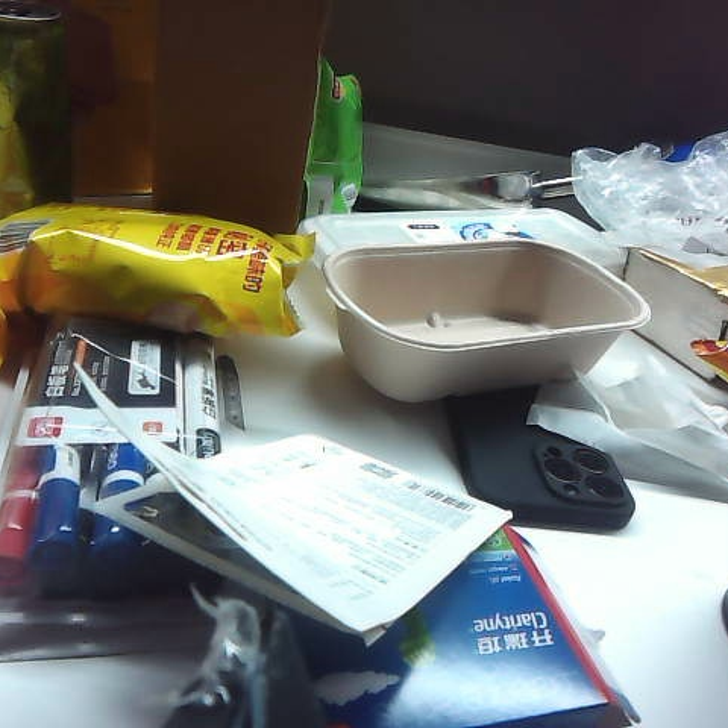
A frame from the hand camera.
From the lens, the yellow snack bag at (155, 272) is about 33.3 centimetres away.
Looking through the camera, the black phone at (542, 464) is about 34.3 centimetres away.
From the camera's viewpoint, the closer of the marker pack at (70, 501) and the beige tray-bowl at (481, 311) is the marker pack.
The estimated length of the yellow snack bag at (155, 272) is 13.0 centimetres.
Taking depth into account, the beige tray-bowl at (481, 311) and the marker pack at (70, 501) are 30.3 centimetres apart.
